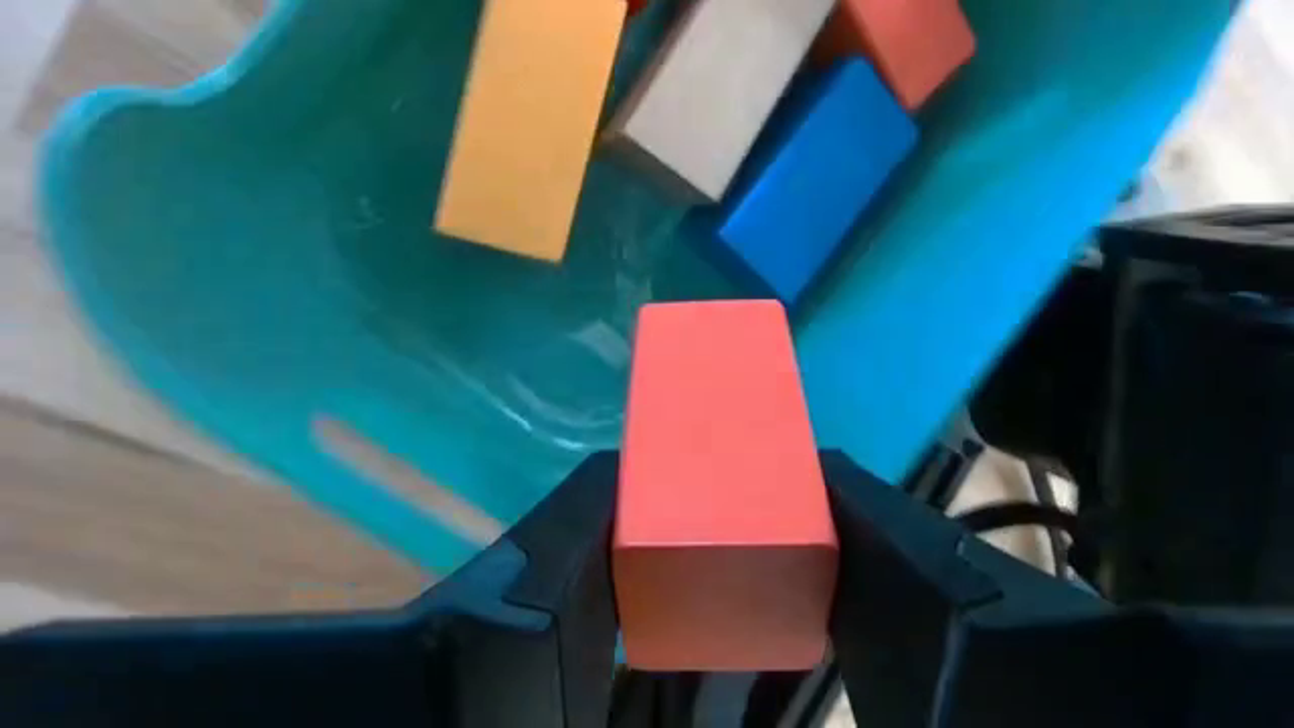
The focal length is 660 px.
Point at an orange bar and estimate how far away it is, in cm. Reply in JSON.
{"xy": [546, 39], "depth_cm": 14.2}
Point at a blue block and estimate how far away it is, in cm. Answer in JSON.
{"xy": [842, 138], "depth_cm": 17.5}
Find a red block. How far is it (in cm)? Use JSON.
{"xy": [724, 549], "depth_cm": 8.2}
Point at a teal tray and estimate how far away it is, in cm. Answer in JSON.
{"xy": [280, 300], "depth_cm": 16.6}
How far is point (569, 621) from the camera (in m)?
0.07
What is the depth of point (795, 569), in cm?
8.3
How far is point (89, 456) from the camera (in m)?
0.16
